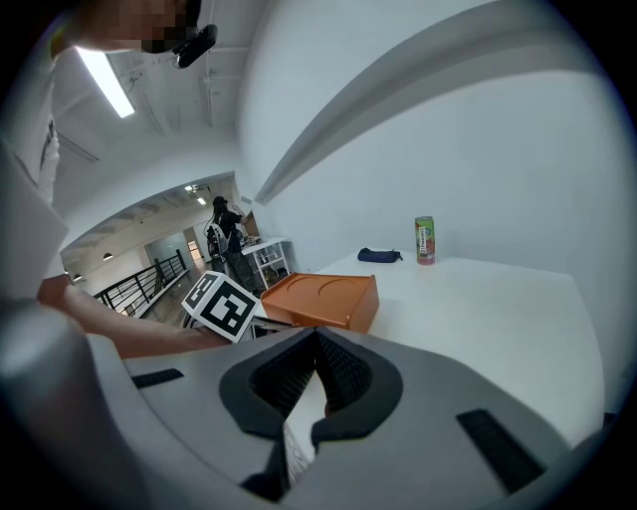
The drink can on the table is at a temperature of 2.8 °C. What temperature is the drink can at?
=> The drink can is at 2.8 °C.
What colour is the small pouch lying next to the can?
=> The pouch is dark blue.
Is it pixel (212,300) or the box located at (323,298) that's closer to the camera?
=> pixel (212,300)
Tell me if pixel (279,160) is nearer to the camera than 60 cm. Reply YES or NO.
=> NO
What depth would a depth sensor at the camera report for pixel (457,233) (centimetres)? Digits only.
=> 47
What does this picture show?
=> It shows a fisheye view past a gripper toward a white table with a few objects on it, in a white-walled room where another person stands in the background.
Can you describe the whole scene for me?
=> A grey gripper with black jaws reaches toward a white table holding an orange box, a drink can and a small dark pouch. A white cube with black square markers sits near the box, beside someone's arm. In the background, a person wearing a backpack stands near a white table in a bright room with a dark railing.
